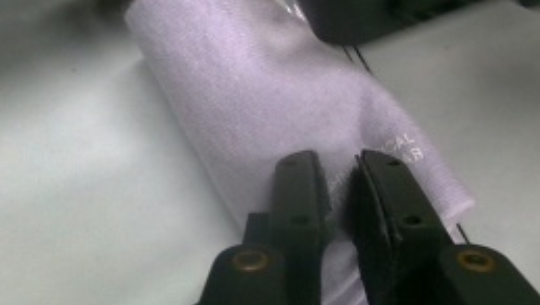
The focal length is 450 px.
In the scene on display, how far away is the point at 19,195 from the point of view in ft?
0.349

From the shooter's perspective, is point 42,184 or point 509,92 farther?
point 509,92

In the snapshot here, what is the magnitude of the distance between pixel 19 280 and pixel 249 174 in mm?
57

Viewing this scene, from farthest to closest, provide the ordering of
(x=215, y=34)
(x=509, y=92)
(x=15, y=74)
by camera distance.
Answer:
(x=509, y=92) > (x=15, y=74) > (x=215, y=34)

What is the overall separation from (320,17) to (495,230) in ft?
0.344

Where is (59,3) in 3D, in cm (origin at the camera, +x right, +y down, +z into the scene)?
(-5.4, -3.8, 12.0)

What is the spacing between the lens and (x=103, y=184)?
0.113 meters

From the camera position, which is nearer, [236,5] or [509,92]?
[236,5]

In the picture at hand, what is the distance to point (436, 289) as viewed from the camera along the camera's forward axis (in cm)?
6.4

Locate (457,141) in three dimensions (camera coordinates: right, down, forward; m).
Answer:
(0.066, -0.004, 0.156)

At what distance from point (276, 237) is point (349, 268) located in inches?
1.30

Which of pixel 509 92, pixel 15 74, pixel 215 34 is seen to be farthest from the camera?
pixel 509 92

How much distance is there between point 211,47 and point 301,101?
21 mm

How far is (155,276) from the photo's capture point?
0.112 m

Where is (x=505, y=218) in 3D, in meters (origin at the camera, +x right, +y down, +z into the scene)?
(0.084, 0.023, 0.155)

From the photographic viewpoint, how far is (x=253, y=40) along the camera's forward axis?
92 millimetres

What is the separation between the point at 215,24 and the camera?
0.090m

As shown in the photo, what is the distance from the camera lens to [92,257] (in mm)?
108

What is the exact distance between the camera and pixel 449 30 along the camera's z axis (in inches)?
6.61

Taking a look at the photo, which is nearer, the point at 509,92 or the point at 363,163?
the point at 363,163

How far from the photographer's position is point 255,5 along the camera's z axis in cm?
9.4

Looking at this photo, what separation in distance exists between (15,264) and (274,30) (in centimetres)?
7.7

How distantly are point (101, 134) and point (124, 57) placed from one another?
22 mm
